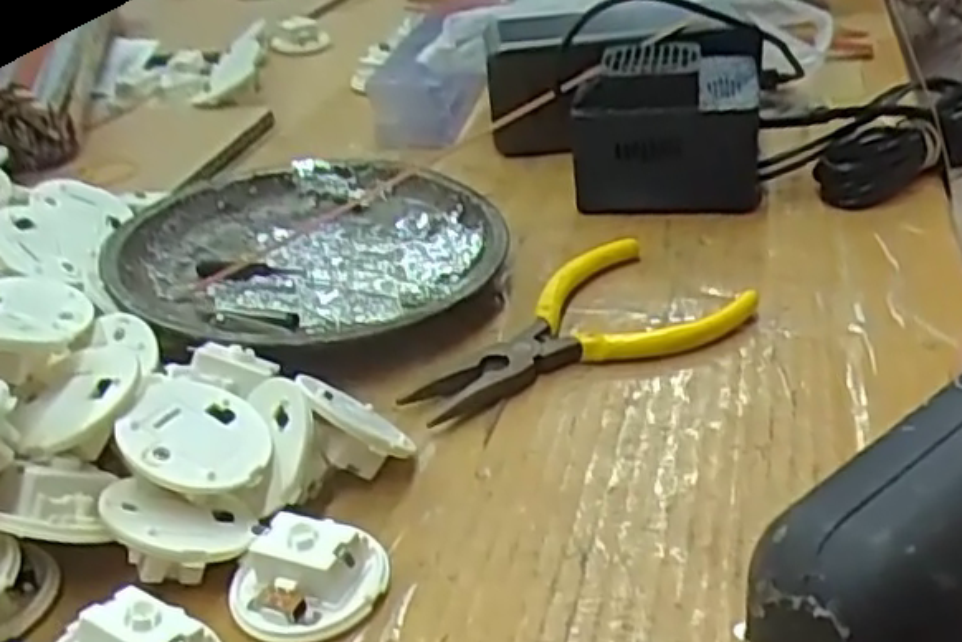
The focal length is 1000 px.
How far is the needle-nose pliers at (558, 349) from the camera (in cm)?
33.4
